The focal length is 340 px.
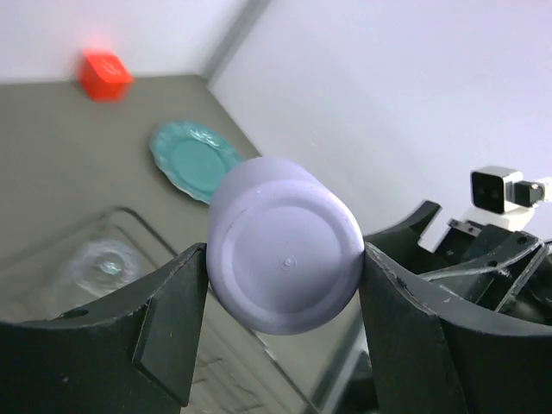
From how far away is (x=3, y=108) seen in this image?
1.631ft

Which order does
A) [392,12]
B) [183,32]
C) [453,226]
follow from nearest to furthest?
[453,226], [392,12], [183,32]

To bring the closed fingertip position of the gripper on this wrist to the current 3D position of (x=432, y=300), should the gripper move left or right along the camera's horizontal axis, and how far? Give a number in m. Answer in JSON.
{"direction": "right", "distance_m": 0.037}

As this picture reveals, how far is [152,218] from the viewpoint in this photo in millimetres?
558

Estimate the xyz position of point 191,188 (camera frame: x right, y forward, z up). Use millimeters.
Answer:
(-165, 622, 35)

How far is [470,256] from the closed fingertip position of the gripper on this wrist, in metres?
0.240

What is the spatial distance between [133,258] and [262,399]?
0.992 feet

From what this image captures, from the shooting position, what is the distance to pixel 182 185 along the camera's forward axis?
2.003ft

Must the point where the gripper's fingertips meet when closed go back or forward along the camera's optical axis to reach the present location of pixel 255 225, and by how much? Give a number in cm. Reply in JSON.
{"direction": "back", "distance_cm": 2.6}

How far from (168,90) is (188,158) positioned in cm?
20.1

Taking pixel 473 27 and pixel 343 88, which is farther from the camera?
pixel 343 88

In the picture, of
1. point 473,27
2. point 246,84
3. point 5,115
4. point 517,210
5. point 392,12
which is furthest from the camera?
point 246,84

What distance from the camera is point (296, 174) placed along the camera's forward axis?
5.34 inches

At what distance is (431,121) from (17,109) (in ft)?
2.383

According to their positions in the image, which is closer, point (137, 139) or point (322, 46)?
point (137, 139)

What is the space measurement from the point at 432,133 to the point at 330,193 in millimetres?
641

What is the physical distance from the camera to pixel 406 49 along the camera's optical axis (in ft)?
2.136

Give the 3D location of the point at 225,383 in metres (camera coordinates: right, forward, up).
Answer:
(-0.080, 0.488, -0.256)

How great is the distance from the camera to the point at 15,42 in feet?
1.588

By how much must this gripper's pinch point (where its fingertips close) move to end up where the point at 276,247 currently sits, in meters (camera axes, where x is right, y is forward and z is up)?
(-0.002, -0.024, 0.005)

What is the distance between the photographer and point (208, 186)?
2.182 ft

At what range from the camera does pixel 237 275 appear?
4.93 inches

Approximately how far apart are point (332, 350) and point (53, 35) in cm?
72.2

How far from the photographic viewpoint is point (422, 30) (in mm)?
628

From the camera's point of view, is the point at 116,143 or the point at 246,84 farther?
the point at 246,84

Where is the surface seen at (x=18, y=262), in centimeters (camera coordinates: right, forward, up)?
(-32.0, 40.7, -6.7)

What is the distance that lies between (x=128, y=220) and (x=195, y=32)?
0.460 m
